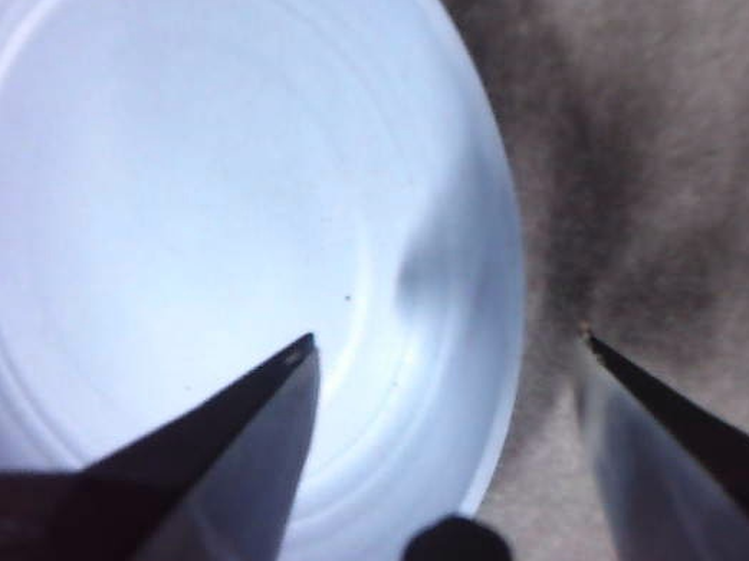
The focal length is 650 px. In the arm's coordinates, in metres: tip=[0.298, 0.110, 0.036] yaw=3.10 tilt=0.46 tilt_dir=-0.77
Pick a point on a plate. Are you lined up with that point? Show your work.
Plate: pixel (150, 141)
Where the gripper would land: (485, 352)
Gap right in the image: about -0.094 m
Gap up in the image: about 0.047 m
Image right, in the arm's axes = (cos(yaw), sin(yaw)) = (cos(3.10), sin(3.10)) = (-0.999, 0.042)
Image up, in the arm's axes = (-sin(yaw), cos(yaw)) = (-0.042, -0.999)
Move = gap right * image right + gap up * image up = -0.094 * (-0.999, 0.042) + 0.047 * (-0.042, -0.999) = (0.092, -0.051) m
Target = tip + move = (0.298, 0.110) + (0.092, -0.051) = (0.390, 0.059) m
Distance to move = sqrt(0.092^2 + (-0.051)^2) = 0.105 m
Lined up (within 0.02 m)? 0.105 >= 0.02, so no
